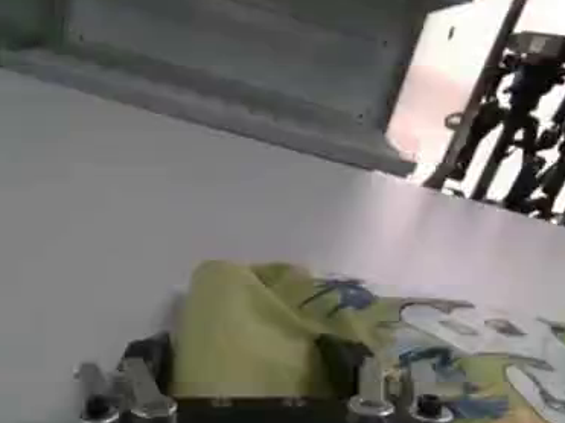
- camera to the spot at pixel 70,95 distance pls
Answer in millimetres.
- Estimated at 575 mm.
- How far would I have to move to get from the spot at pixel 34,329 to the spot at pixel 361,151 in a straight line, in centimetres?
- roughly 95.3 cm
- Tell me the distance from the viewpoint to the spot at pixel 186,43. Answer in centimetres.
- The spot at pixel 186,43 sits about 132.6 cm away.
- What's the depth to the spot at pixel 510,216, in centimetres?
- About 66.0 cm.
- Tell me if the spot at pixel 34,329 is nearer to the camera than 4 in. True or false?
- false
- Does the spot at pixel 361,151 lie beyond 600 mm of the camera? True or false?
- true
